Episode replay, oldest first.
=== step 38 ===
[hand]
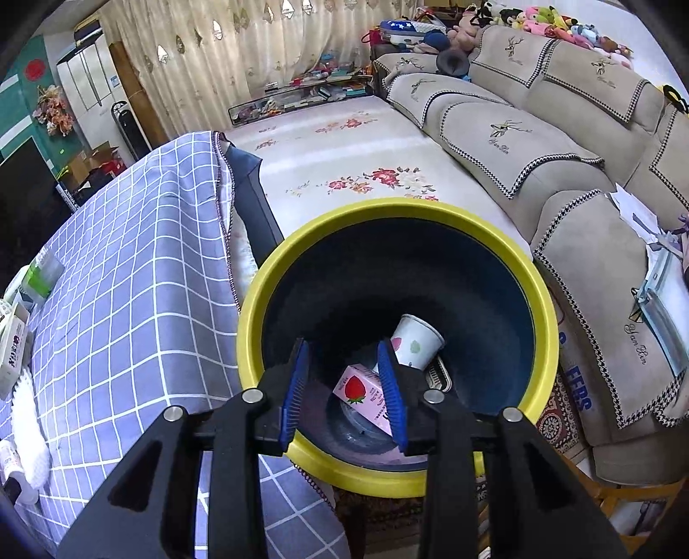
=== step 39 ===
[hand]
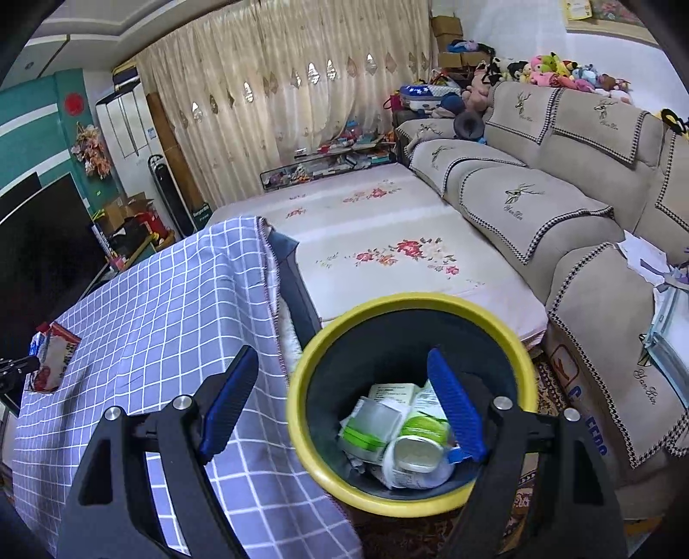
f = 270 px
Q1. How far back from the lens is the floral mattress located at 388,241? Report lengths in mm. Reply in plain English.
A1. 1258 millimeters from the camera.

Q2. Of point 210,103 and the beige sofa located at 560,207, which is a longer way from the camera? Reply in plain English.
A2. Point 210,103 is farther.

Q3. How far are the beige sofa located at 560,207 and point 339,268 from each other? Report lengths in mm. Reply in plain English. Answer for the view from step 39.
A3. Best guess: 959 millimeters.

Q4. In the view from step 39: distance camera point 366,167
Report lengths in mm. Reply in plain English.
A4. 2227 millimeters, roughly.

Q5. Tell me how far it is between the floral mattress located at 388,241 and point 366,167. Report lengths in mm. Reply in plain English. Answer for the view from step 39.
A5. That's roughly 1281 millimeters.

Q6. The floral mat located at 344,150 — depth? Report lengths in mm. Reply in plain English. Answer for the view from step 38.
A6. It's about 1262 millimeters away.

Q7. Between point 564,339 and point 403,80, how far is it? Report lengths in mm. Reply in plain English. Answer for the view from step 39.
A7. My estimate is 2646 millimeters.

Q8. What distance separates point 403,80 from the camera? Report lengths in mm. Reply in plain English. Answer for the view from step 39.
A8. Estimated at 2056 millimeters.

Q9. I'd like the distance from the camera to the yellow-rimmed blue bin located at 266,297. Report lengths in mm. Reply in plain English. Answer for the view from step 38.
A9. It's 200 millimeters away.

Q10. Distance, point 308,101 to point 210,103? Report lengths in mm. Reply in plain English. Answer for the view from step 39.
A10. Roughly 1004 millimeters in a straight line.

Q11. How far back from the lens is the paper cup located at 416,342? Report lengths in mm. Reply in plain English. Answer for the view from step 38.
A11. Approximately 294 millimeters.

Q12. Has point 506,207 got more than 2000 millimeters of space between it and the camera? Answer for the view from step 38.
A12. no

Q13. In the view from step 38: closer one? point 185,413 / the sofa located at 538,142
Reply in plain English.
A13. Point 185,413 is nearer the lens.

